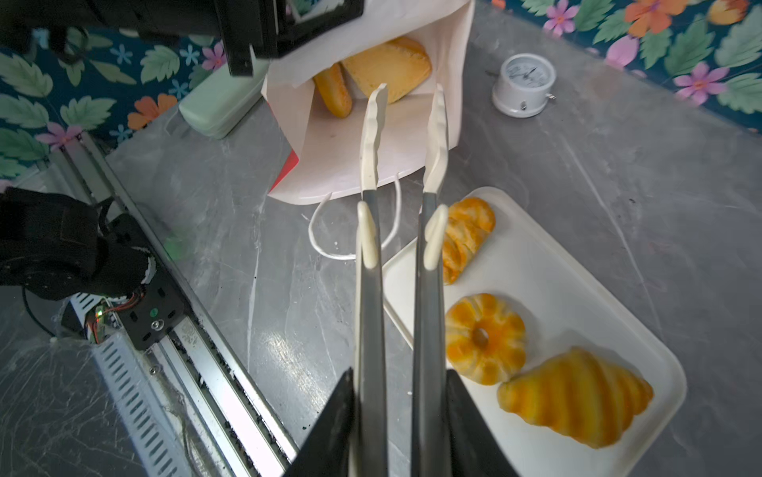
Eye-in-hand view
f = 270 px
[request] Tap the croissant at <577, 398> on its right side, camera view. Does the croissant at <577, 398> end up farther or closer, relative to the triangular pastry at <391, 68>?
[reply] closer
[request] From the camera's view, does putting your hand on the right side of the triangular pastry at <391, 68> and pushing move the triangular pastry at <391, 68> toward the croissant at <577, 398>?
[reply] no
